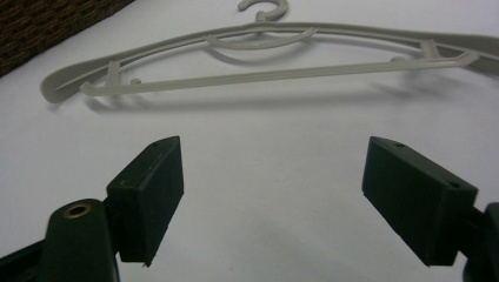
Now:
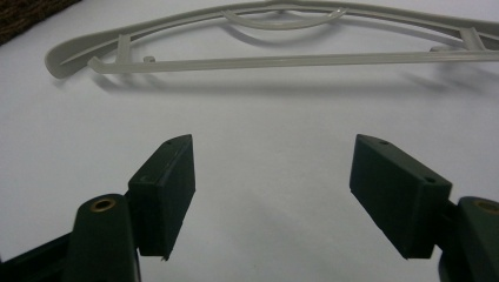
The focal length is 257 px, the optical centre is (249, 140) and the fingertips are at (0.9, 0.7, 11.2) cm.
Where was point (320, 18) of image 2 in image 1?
[293, 37]
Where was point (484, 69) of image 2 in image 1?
[444, 76]
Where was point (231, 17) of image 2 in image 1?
[212, 40]
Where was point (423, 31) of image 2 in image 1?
[387, 44]
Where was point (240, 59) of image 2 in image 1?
[222, 76]
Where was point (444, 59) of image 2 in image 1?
[411, 67]
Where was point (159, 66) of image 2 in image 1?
[145, 87]
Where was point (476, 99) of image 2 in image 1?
[438, 103]
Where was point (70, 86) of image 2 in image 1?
[63, 110]
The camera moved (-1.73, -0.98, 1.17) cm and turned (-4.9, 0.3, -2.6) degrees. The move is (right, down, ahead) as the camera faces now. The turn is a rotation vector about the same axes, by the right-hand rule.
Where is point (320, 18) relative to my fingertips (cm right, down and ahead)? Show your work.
In image 1: (293, 37)
Lens distortion: small
With the camera's turn undone = (293, 37) rotated by (4.9, -0.3, 2.6) degrees = (299, 13)
Parallax in x = 299 − 320 = -21 px
Pixels from centre = 299 − 249 = 50 px
Depth = (focal length × move right − pixels from centre × move ahead) ÷ parallax = (257 × (-1.73) − 50 × 1.17) ÷ (-21) = (-444.61 − 58.5) ÷ (-21) = -503.11 ÷ (-21) = 24.0 cm
Right of the camera = (x − centre x) × depth ÷ focal length = (320 − 249) × 24.0 ÷ 257 = 6.6 cm
Down from the camera = (y − centre y) × depth ÷ focal length = (18 − 140) × 24.0 ÷ 257 = -11.4 cm
From the fingertips = (right, down, depth) − fingertips = (6.6, -11.4, 24.0) − (0.9, 0.7, 11.2) = (5.7, -12.1, 12.8) cm
Would the fingertips close on that exact spot? no
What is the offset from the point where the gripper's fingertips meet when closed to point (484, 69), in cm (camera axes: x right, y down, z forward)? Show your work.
In image 1: (444, 76)
Lens distortion: small
With the camera's turn undone = (444, 76) rotated by (4.9, -0.3, 2.6) degrees = (450, 62)
Parallax in x = 450 − 484 = -34 px
Pixels from centre = 450 − 249 = 201 px
Depth = (focal length × move right − pixels from centre × move ahead) ÷ parallax = (257 × (-1.73) − 201 × 1.17) ÷ (-34) = (-444.61 − 235.17) ÷ (-34) = -679.78 ÷ (-34) = 20.0 cm
Right of the camera ≈ 18.5 cm
Down from the camera ≈ -5.6 cm
From the fingertips = (right, down, depth) − fingertips = (18.5, -5.6, 20.0) − (0.9, 0.7, 11.2) = (17.6, -6.3, 8.8) cm
Would the fingertips close on that exact spot? no
